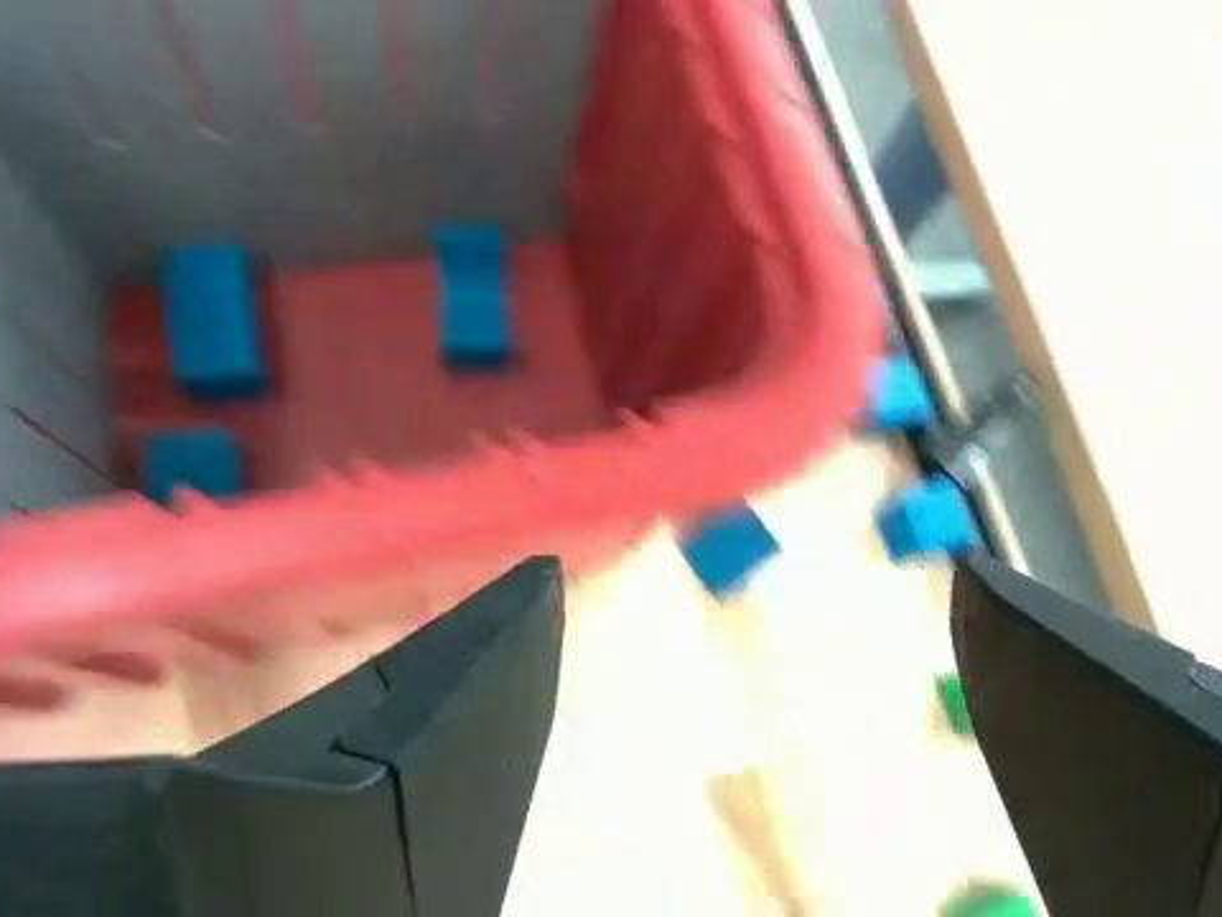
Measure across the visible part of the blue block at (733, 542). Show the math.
Actual span ≈ 3.8 cm
Opposite edges: (696, 573), (760, 520)
Span in the image = √((760 - 696)² + (573 - 520)²) = 83 px
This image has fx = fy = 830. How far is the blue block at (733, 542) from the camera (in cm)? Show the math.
Depth = focal length · actual span / span in the image = 830 · 3.8 / 83 = 38.0 cm
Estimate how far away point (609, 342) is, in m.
0.34
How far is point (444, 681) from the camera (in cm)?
7.0
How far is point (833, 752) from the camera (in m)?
0.36
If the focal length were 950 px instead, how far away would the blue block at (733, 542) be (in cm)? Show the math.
Depth = focal length · actual span / span in the image = 950 · 3.8 / 83 = 43.5 cm
